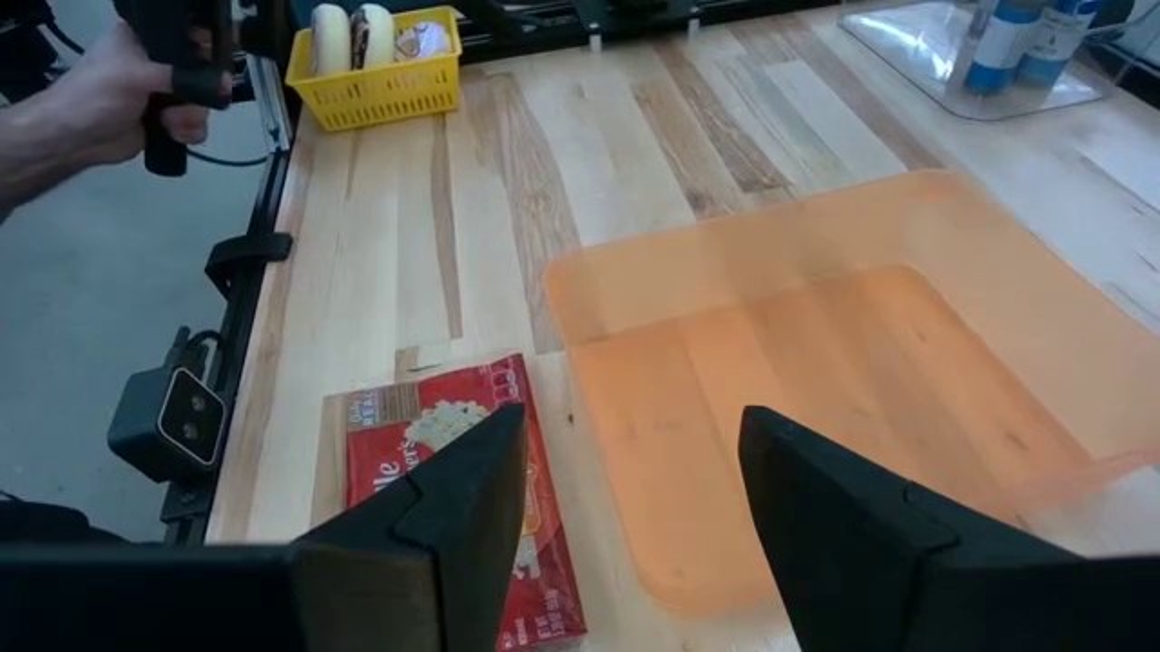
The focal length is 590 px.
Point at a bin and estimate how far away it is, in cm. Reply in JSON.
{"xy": [852, 399], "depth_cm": 32.7}
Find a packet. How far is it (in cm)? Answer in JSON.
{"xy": [548, 580], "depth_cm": 26.2}
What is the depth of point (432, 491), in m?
0.07
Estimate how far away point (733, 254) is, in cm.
35.2
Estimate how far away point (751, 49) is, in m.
0.60
